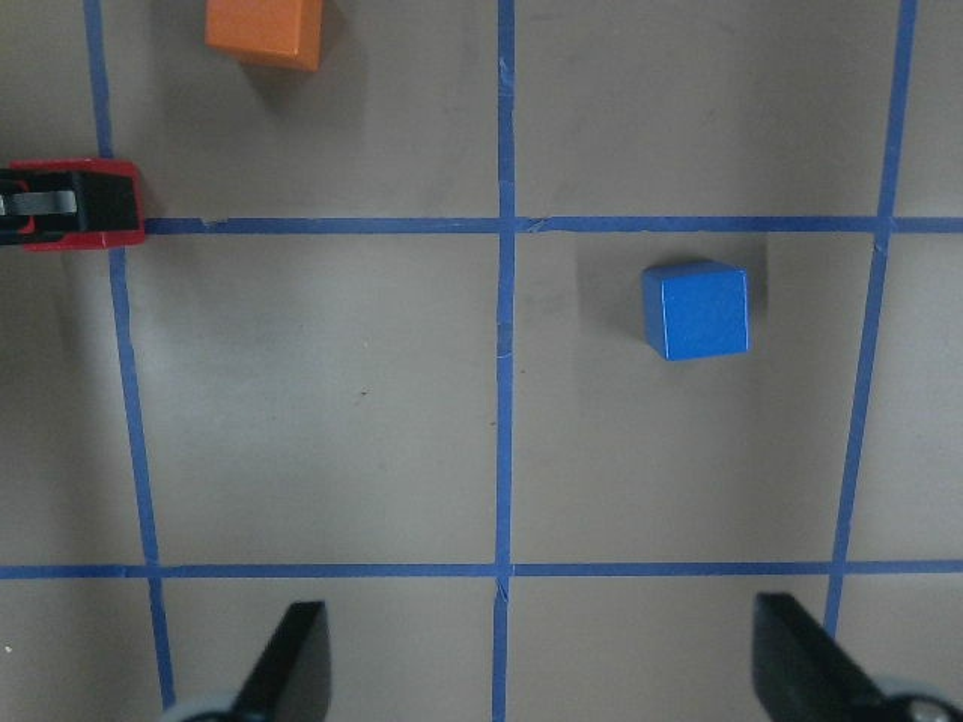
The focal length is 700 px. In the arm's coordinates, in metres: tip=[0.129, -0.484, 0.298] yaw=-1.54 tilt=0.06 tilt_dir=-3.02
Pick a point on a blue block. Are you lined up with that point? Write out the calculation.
Blue block: pixel (697, 301)
Where the gripper would land: (501, 371)
Gap right in the picture ≈ 0.113 m
Gap up in the picture ≈ 0.048 m
Picture right, in the arm's axes = (cos(yaw), sin(yaw)) = (cos(-1.54), sin(-1.54)) = (0.031, -1.000)
Picture up, in the arm's axes = (-sin(yaw), cos(yaw)) = (1.000, 0.031)
Move = gap right × picture right + gap up × picture up = 0.113 × (0.031, -1.000) + 0.048 × (1.000, 0.031) = (0.052, -0.112) m
New position = tip + move = (0.129, -0.484) + (0.052, -0.112) = (0.181, -0.596) m
Length of the move = √(0.052² + (-0.112)²) = 0.123 m
Lined up (within 0.02 m)? 0.123 ≥ 0.02, so no
